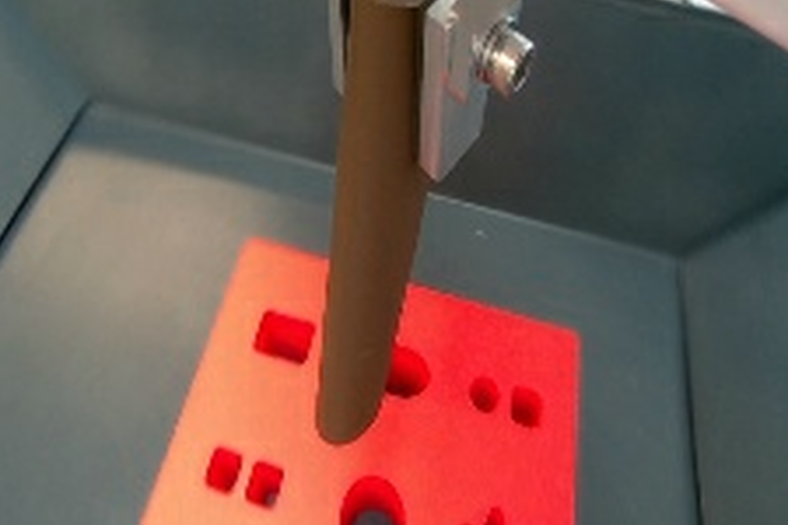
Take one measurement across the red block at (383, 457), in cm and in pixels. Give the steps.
Real size: about 23.1 cm
Endpoints: (170, 453), (573, 461)
Apparent size = sqrt((573 - 170)^2 + (461 - 453)^2) = 403 px
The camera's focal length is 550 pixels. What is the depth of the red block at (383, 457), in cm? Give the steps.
Depth = focal length * real size / apparent size = 550 * 23.1 / 403 = 31.5 cm
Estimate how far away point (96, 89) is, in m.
0.50
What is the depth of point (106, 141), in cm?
48.9
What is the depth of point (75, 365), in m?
0.39
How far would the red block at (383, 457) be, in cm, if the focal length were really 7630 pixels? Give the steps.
Depth = focal length * real size / apparent size = 7630 * 23.1 / 403 = 437.4 cm
